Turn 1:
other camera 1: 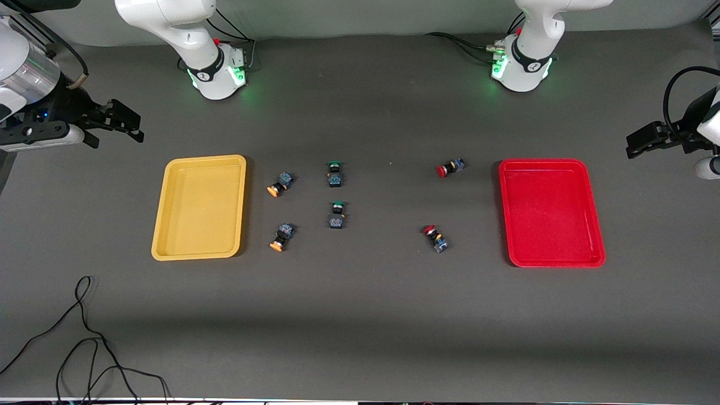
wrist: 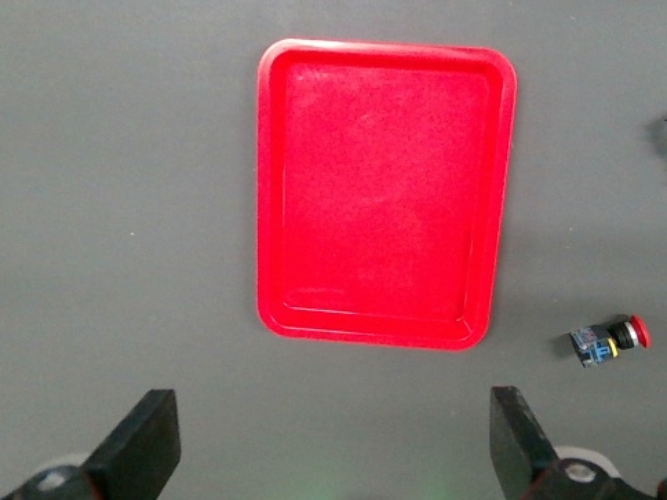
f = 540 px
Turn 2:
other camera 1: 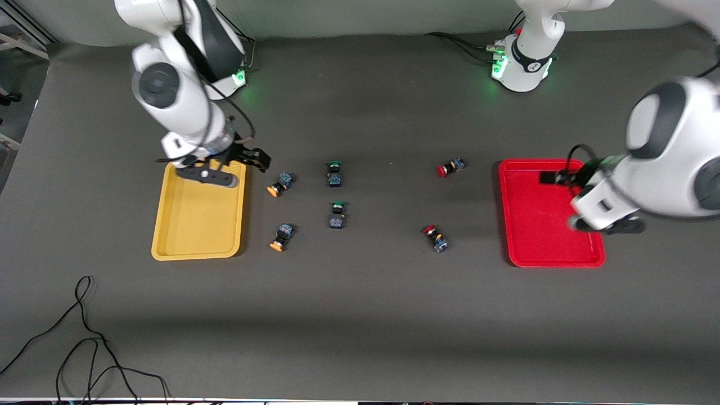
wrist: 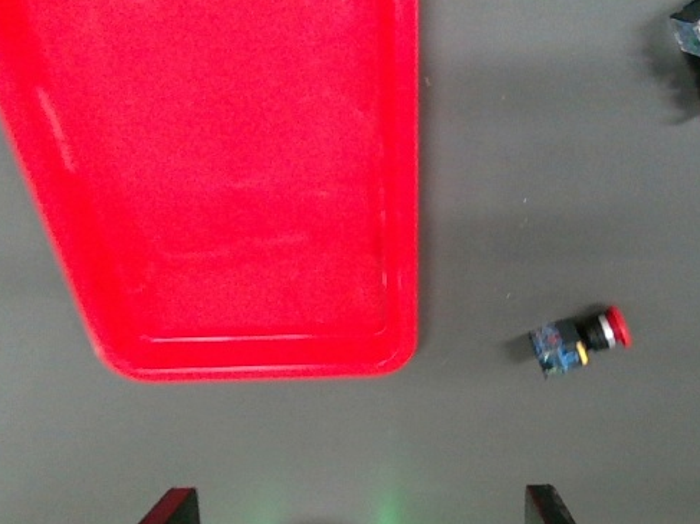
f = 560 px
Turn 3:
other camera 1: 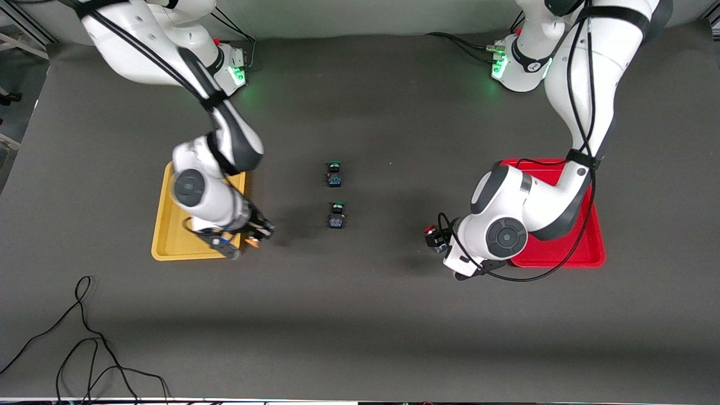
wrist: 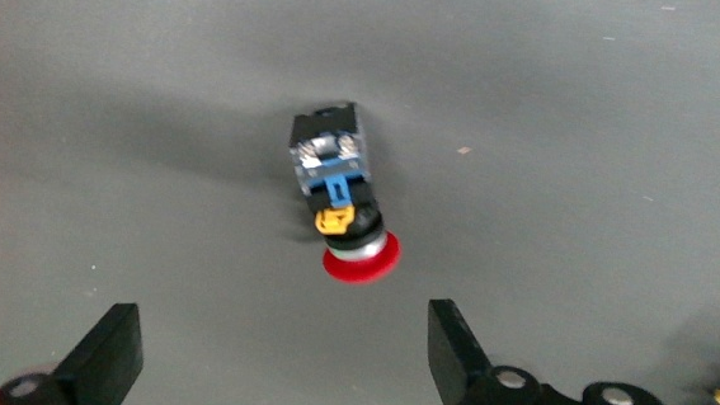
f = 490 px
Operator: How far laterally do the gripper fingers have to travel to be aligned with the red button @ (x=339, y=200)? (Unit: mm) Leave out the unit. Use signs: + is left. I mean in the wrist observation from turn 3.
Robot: -19
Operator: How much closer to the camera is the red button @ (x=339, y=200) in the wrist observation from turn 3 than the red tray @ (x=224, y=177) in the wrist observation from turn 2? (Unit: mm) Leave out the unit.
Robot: 203
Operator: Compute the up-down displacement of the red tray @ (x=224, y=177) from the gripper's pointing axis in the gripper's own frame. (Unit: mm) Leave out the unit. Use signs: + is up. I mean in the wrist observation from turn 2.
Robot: 139
